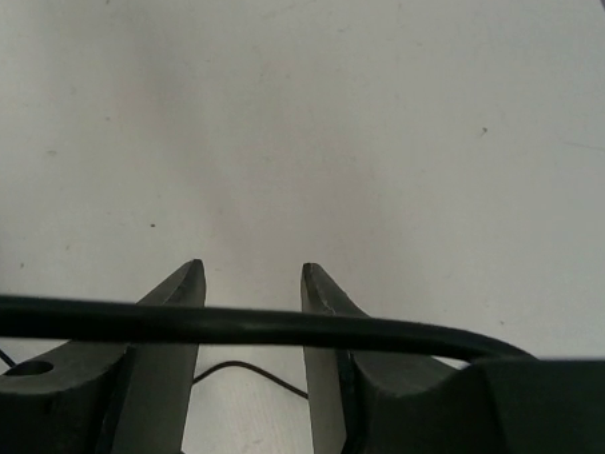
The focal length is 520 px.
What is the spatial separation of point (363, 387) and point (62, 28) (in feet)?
1.27

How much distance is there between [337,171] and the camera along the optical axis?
38.9 centimetres

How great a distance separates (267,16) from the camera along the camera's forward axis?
15.96 inches

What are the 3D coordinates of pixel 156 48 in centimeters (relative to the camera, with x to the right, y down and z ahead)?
(-10.8, -13.2, 37.9)

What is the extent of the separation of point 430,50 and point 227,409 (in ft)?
1.05

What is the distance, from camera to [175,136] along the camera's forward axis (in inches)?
14.45

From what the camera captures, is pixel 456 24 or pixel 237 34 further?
pixel 456 24

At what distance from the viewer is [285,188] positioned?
37.7 centimetres

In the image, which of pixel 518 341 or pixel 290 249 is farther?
pixel 518 341

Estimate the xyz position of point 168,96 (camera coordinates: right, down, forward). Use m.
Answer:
(-0.097, -0.094, 0.373)

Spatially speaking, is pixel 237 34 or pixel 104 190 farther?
pixel 237 34

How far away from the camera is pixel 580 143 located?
1.456 feet

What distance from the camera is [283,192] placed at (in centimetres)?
37.6

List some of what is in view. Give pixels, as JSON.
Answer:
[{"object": "black cord", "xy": [247, 318]}]

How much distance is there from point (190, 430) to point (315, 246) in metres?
0.15

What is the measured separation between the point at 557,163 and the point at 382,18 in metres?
0.19

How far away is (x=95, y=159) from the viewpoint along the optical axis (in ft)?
1.15

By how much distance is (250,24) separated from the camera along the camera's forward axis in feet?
1.31
